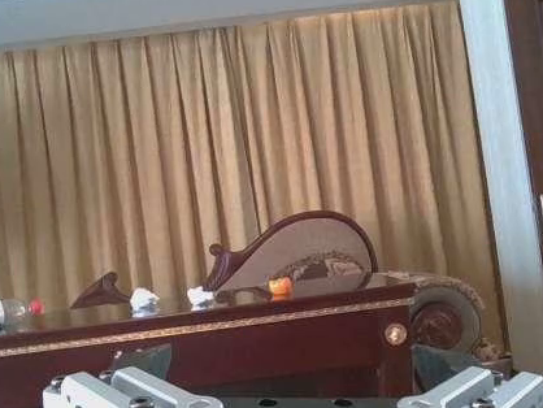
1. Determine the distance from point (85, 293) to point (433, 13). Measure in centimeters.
roughly 270.1 cm
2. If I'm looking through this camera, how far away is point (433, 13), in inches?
Its depth is about 130.7 in.
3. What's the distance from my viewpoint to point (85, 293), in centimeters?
I'd estimate 255.8 cm.
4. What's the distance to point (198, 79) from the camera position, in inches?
Close to 125.6 in.
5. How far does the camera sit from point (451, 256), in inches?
I'd estimate 124.6 in.
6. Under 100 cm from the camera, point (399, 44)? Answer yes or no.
No.
